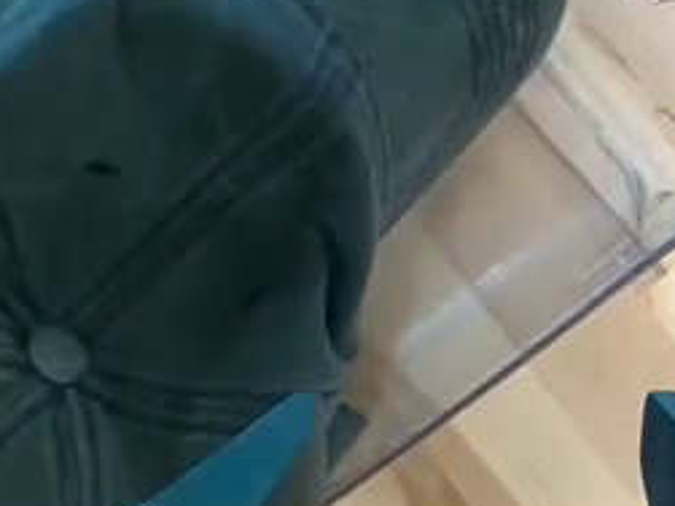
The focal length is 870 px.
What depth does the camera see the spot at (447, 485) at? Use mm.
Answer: 294mm
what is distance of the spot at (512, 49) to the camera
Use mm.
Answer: 260mm
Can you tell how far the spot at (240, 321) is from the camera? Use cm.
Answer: 25.0cm
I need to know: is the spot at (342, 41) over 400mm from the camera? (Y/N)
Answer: N
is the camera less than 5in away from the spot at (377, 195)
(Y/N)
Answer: N
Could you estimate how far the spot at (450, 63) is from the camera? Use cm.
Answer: 24.6cm
